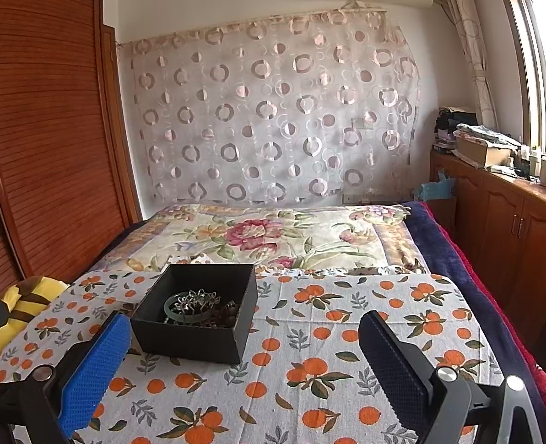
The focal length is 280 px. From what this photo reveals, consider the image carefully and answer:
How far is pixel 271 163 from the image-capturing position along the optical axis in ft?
7.151

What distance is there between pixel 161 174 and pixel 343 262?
6.120 feet

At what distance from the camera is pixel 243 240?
1.226 meters

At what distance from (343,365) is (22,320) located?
69.5 cm

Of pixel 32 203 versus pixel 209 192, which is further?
pixel 209 192

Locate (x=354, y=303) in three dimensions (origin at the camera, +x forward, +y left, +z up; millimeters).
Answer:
(366, -113, -110)

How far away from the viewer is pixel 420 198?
1694mm

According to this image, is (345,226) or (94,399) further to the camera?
(345,226)

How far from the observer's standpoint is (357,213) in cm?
138.4

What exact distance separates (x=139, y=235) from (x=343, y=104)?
65.67 inches

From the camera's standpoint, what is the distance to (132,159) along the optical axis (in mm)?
2249

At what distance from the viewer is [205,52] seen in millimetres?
1887

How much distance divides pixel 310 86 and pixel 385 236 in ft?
4.400

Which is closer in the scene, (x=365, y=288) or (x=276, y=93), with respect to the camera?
(x=365, y=288)

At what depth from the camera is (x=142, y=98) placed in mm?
2045

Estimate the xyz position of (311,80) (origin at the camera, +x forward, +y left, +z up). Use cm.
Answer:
(191.2, -31.0, 105.7)

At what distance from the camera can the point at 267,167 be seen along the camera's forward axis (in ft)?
7.200

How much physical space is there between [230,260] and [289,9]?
6.365 feet

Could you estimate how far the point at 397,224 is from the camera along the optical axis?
1.249m

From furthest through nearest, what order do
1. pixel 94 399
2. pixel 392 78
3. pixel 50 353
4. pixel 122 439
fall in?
pixel 392 78 > pixel 50 353 > pixel 122 439 > pixel 94 399

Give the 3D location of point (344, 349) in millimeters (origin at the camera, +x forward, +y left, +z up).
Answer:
(291, -85, -143)

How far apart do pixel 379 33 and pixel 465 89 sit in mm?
843

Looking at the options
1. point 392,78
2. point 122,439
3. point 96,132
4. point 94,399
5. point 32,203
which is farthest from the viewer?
point 392,78
